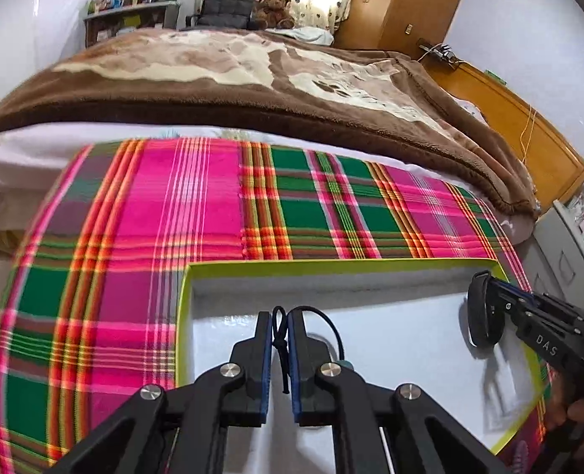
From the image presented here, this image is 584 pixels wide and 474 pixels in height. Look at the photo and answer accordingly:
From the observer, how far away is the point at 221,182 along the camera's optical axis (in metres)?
0.21

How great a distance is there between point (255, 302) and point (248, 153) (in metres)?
0.15

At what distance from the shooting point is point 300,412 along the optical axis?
6.2 centimetres

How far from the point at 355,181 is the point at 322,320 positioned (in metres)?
0.16

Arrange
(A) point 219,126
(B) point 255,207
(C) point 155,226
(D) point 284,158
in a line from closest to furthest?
(C) point 155,226 < (B) point 255,207 < (D) point 284,158 < (A) point 219,126

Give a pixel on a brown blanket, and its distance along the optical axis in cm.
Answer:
(240,76), 54.9 cm

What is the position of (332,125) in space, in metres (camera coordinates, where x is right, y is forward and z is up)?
(0.066, 0.388, 0.180)

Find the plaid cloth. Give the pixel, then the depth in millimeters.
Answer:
[181,215], 178 millimeters

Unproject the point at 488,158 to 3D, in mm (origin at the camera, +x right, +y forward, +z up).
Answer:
(656, 653, 270)

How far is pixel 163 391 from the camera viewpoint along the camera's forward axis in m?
0.06

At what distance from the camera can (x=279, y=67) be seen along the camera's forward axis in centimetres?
76.5

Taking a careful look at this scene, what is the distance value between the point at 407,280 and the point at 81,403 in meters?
0.23

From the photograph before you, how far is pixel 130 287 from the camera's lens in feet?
0.44

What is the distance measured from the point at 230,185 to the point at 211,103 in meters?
0.21

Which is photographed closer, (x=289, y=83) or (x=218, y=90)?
(x=218, y=90)

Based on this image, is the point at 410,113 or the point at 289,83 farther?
the point at 410,113

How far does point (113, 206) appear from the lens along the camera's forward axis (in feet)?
0.54

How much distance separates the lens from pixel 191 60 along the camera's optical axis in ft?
1.94

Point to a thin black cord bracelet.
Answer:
[327,320]

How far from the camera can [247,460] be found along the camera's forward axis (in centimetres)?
9.0
